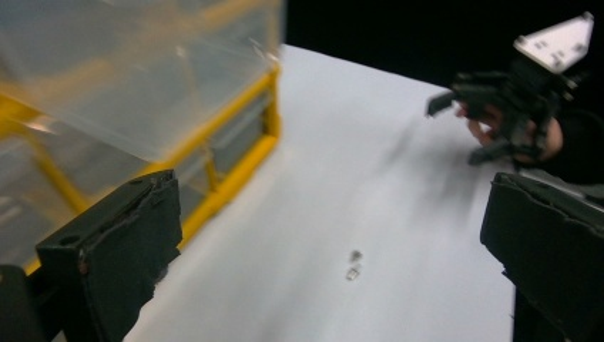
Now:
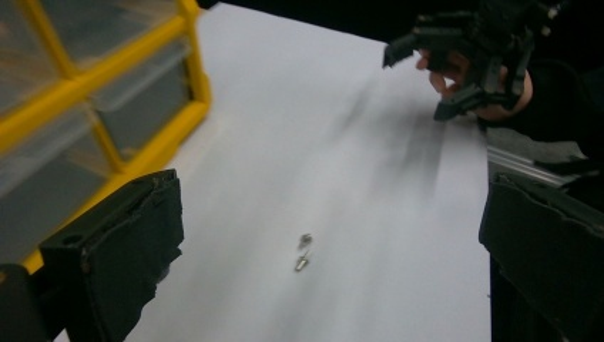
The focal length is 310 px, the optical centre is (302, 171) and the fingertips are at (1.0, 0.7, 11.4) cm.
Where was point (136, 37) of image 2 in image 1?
[237, 92]
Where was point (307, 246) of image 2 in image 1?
[357, 260]
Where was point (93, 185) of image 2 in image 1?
[197, 201]
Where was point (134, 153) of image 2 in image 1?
[224, 176]
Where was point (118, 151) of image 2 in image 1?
[217, 176]
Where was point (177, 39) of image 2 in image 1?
[263, 91]
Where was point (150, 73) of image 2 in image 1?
[244, 118]
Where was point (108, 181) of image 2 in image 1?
[206, 198]
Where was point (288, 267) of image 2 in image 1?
[341, 276]
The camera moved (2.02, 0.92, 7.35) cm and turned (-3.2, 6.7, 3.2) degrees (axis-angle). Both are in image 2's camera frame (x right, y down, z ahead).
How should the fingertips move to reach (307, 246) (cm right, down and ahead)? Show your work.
Match in image 1: (357, 260)
Lens distortion: small
Without the rotation = (357, 260) rotated by (3.2, -6.7, -3.2) degrees = (324, 238)
Shift in x = 324 - 307 = 17 px
Pixels from centre = 324 - 302 = 22 px
Depth = (focal length * move right - pixels from centre * move ahead) / shift = (310 * 2.02 - 22 * 7.35) / 17 = (626.2 - 161.7) / 17 = 464.5 / 17 = 27.3 cm
Right of the camera = (x - centre x) * depth / focal length = (307 - 302) * 27.3 / 310 = 0.4 cm
Down from the camera = (y - centre y) * depth / focal length = (246 - 171) * 27.3 / 310 = 6.6 cm
Offset = (right, down, depth) - fingertips = (0.4, 6.6, 27.3) - (1.0, 0.7, 11.4) = (-0.6, 5.9, 15.9) cm
Between the fingers? no
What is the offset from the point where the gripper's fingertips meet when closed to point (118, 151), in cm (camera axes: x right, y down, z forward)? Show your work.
Match in image 1: (217, 176)
Lens distortion: small
Without the rotation = (217, 176) rotated by (3.2, -6.7, -3.2) degrees = (176, 164)
Shift in x = 176 - 118 = 58 px
Pixels from centre = 176 - 302 = -126 px
Depth = (focal length * move right - pixels from centre * move ahead) / shift = (310 * 2.02 - (-126) * 7.35) / 58 = (626.2 - (-926.1)) / 58 = 1552.3 / 58 = 26.8 cm
Right of the camera = (x - centre x) * depth / focal length = (118 - 302) * 26.8 / 310 = -15.9 cm
Down from the camera = (y - centre y) * depth / focal length = (151 - 171) * 26.8 / 310 = -1.7 cm
Offset = (right, down, depth) - fingertips = (-15.9, -1.7, 26.8) - (1.0, 0.7, 11.4) = (-16.9, -2.4, 15.4) cm
Between the fingers? no
